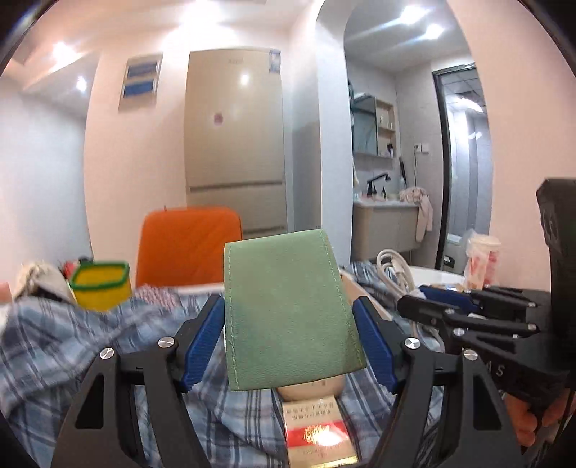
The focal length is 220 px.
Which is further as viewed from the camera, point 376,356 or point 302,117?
point 302,117

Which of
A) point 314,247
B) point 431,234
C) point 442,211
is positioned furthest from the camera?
point 431,234

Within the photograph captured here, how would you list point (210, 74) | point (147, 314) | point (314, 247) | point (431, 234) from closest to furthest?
point (314, 247) < point (147, 314) < point (210, 74) < point (431, 234)

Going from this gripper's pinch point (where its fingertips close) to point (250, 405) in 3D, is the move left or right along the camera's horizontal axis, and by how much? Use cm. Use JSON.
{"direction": "left", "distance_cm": 4.0}

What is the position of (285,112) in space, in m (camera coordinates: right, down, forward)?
(-0.009, -1.022, 1.557)

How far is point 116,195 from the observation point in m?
1.247

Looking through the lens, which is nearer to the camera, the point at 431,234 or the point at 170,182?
the point at 170,182

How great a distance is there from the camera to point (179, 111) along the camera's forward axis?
126.6cm

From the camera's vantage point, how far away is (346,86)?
3.915 feet

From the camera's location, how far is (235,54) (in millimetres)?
867

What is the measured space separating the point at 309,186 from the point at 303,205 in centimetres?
17.4

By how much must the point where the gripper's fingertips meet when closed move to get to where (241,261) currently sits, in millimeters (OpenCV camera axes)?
(-27, -22, 2)

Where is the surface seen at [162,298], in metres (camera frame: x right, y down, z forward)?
(-0.257, 0.121, 0.397)

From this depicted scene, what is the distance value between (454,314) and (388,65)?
2.616 metres

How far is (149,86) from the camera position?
1.112 metres

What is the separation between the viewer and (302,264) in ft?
0.430

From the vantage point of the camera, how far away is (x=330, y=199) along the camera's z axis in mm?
1353

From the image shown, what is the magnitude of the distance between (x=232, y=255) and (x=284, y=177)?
3.500ft

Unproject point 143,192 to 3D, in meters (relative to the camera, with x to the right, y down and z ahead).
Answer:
(-1.032, -0.343, 1.322)

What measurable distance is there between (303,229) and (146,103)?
1559 millimetres

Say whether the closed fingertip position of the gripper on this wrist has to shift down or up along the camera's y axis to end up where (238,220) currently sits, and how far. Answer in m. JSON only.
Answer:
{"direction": "up", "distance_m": 0.086}

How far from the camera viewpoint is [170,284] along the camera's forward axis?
0.576 meters

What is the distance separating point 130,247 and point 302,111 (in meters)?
1.618

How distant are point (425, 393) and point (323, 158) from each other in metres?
1.354

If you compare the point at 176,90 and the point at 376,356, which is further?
the point at 176,90

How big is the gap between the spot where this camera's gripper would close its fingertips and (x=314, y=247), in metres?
0.035

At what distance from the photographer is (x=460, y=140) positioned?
2.306 meters
